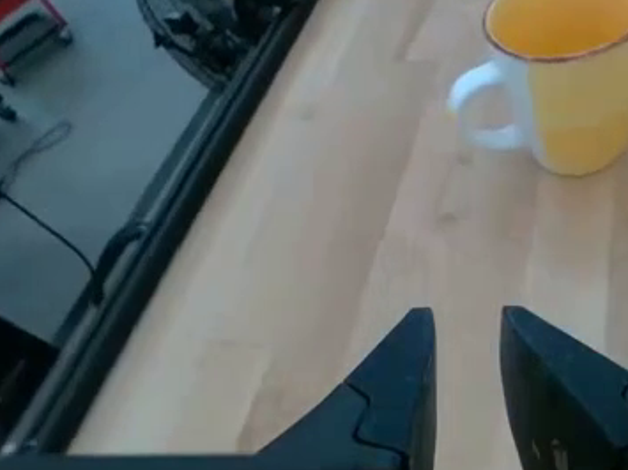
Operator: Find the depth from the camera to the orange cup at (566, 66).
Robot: 25.8 centimeters
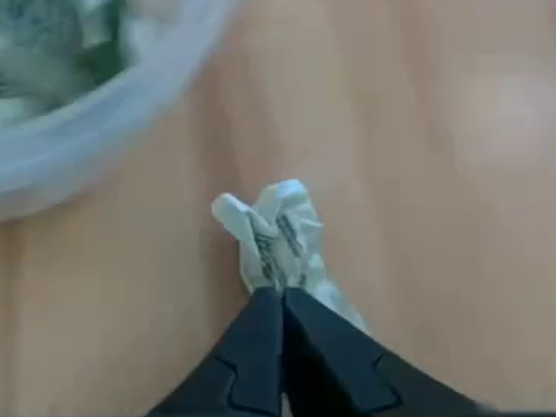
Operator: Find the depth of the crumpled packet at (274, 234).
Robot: 11.4 centimeters
